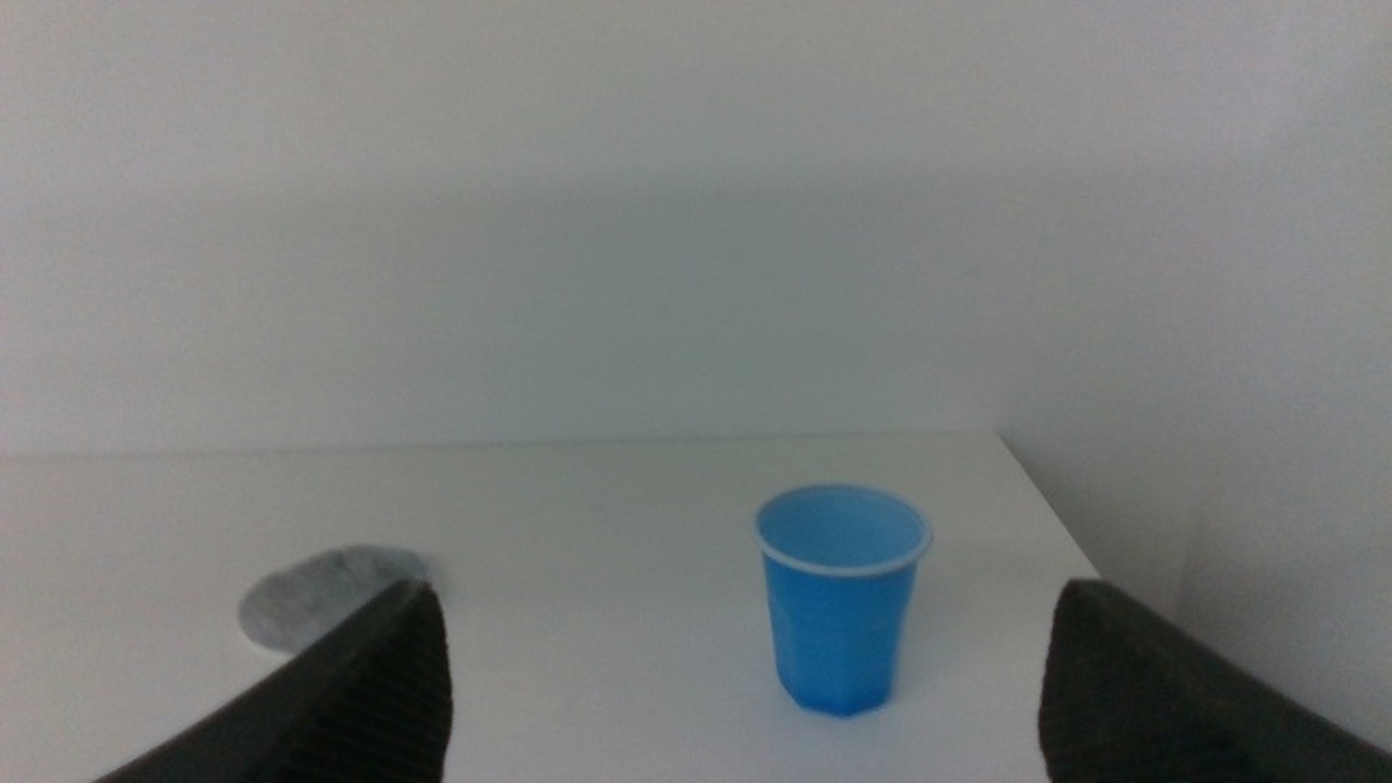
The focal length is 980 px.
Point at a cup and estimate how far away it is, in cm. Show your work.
Pixel: (842, 533)
Edge pixels: (797, 701), (855, 485)
Size in the image = √((855 − 797)² + (701 − 485)²) = 224 px
Actual size ≈ 9.2 cm
Depth = focal length × actual size ÷ size in the image = 980 × 9.2 ÷ 224 = 40.2 cm
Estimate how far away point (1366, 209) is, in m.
0.503
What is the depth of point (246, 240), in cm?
60.3
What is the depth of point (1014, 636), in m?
0.444
